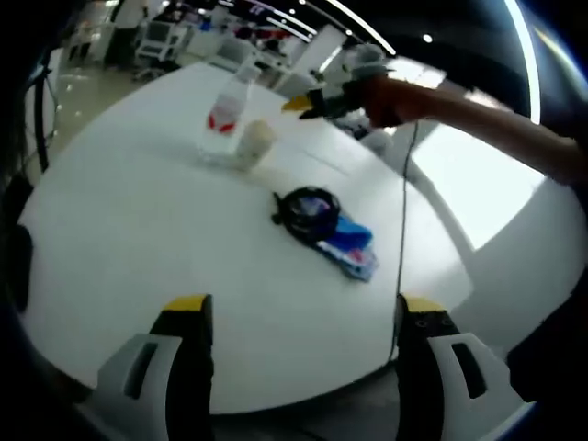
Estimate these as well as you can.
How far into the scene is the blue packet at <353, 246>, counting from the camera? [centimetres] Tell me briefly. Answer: Maybe 34.9 cm.
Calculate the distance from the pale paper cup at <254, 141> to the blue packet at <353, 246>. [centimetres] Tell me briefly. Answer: ~25.2 cm
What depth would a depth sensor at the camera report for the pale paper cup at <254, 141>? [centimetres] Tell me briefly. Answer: The camera is 29.7 cm from the pale paper cup at <254, 141>.
